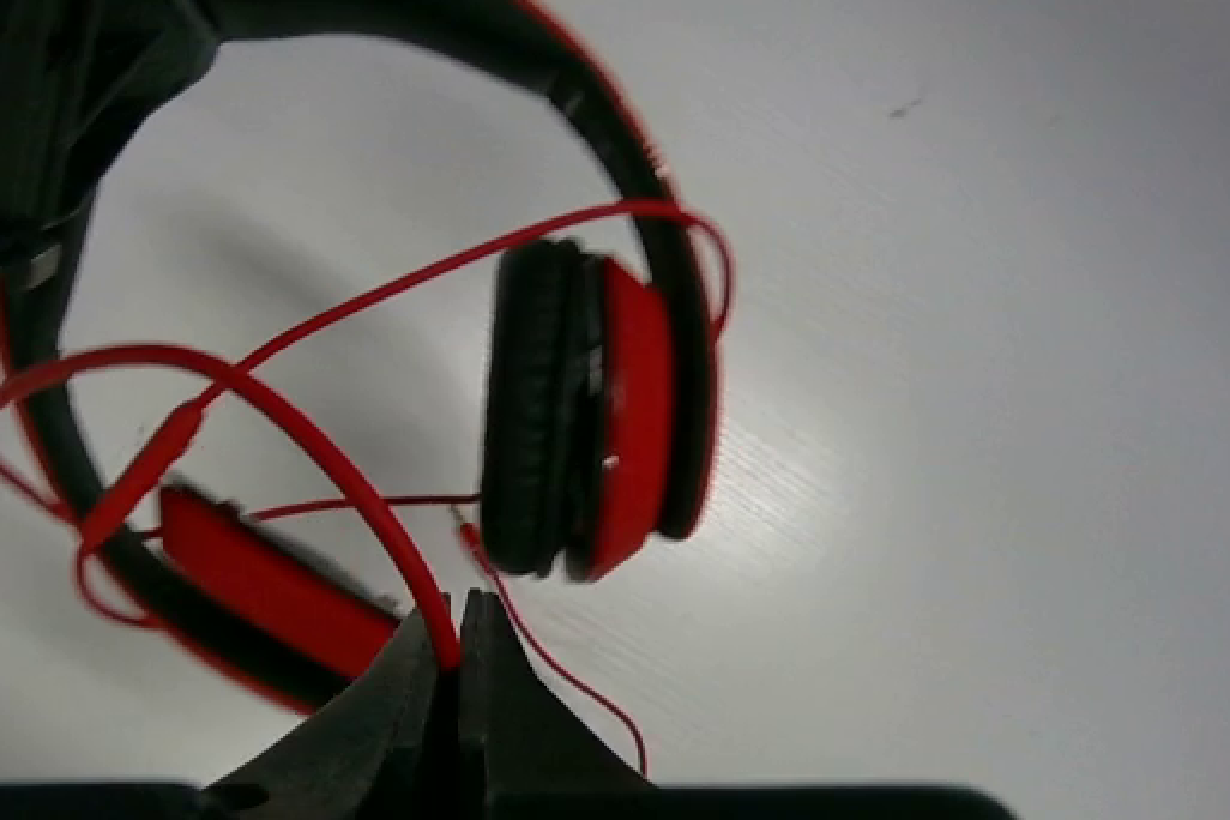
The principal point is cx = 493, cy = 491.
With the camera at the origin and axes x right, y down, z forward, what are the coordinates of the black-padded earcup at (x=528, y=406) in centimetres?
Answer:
(0.8, -2.0, 21.9)
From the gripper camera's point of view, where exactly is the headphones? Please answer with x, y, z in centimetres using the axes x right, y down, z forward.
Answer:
(2.5, -2.8, 22.0)
